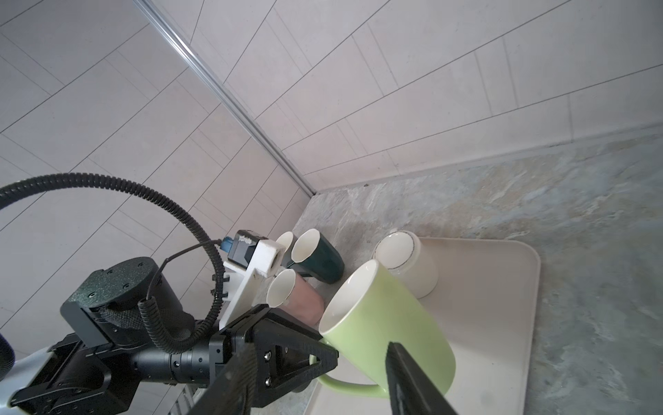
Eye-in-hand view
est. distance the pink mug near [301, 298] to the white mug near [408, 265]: 218 millimeters
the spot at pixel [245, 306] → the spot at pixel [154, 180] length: 615 millimeters
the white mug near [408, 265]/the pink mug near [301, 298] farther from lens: the pink mug
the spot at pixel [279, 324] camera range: 225 millimeters
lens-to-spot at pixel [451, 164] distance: 555 millimeters
